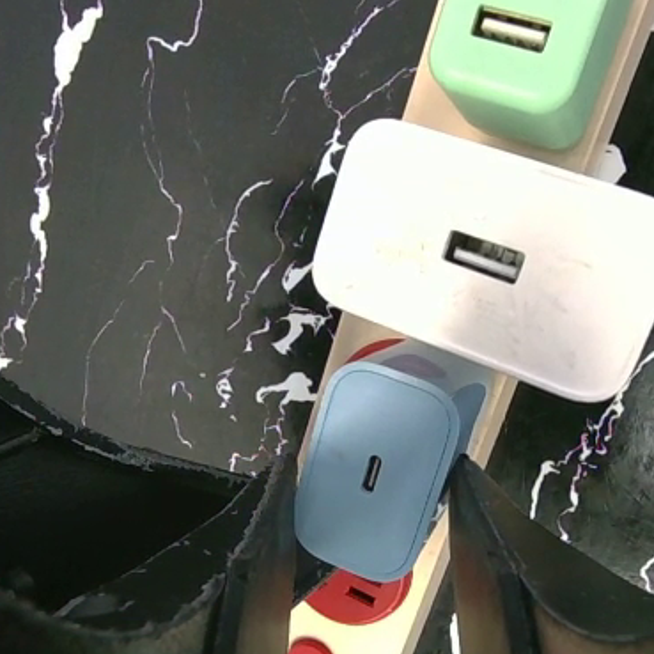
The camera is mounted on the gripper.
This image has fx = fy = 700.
Of right or left, which half of the picture contains the white adapter near [498, 264]?

right

To push the white adapter near [498, 264] off the nearer of the photo's left and right edges, which side of it do I poke, right or left?

left

Switching this landscape shot to portrait by rotating it 90 degrees to the left, is the green adapter near [532, 34] above or below the pale blue plug?

above

With the origin at the pale blue plug and x increasing to the right in the image, is the green adapter near [532, 34]'s x coordinate positive or negative?

positive

If you slide a sheet of paper up over the printed photo from its bottom edge, which of the pale blue plug or the white adapter near [498, 264] gets hidden first?

the pale blue plug

